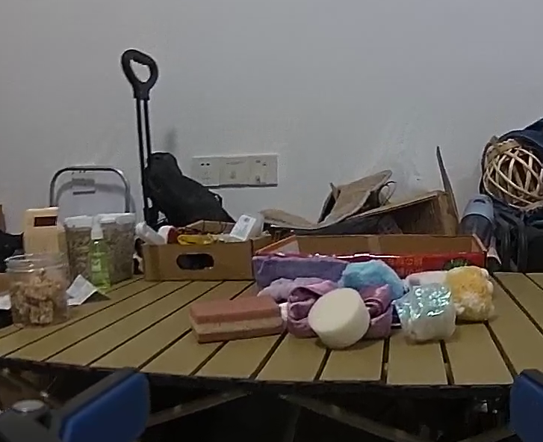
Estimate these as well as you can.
In this image, the depth of the spot at column 23, row 118 is roughly 1.8m.
From the lens, the spot at column 393, row 134 is about 1.5m away.
Looking through the camera, the spot at column 175, row 145 is about 1.7m away.
Looking through the camera, the spot at column 247, row 129 is about 1.6m away.
Going straight from the spot at column 23, row 118 to the spot at column 166, row 78 covers 0.5m.
